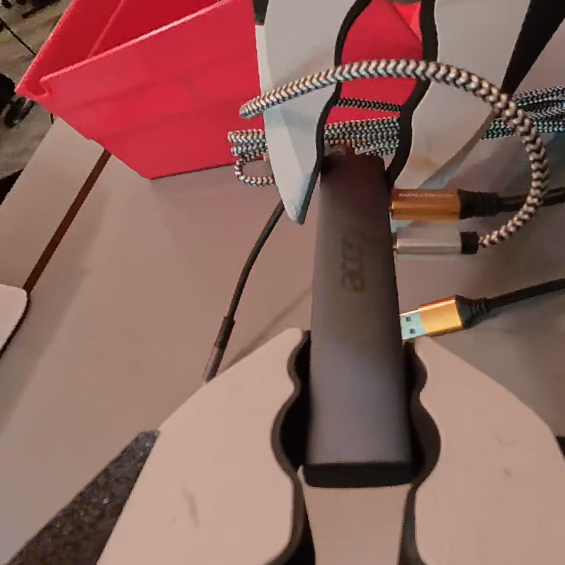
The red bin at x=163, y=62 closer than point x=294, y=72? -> no
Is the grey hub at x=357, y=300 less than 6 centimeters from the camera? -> no
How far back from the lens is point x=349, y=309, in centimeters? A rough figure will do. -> 12 centimeters
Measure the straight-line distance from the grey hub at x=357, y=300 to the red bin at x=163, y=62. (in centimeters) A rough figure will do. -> 26 centimeters
